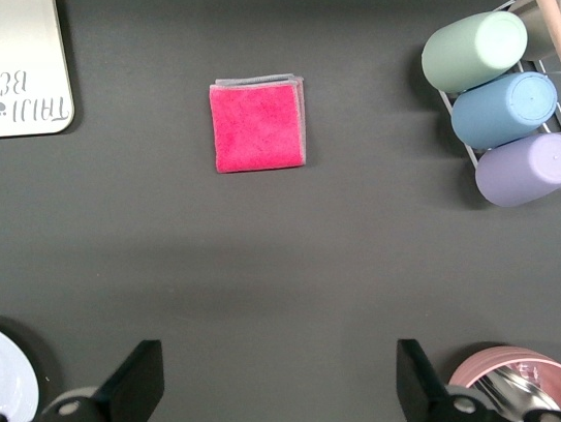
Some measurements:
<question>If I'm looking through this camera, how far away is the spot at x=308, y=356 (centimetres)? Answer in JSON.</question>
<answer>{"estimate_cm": 60.8}</answer>
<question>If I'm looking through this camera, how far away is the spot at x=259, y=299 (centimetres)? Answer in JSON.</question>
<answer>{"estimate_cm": 59.7}</answer>
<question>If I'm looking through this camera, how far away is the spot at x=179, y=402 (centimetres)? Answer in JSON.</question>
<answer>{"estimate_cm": 63.6}</answer>
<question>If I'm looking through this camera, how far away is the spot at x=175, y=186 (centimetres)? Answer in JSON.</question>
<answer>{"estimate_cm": 57.4}</answer>
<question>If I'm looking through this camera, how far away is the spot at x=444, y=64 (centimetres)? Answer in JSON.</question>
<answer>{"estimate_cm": 42.4}</answer>
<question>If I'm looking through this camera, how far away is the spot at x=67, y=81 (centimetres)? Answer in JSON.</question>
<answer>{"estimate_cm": 55.2}</answer>
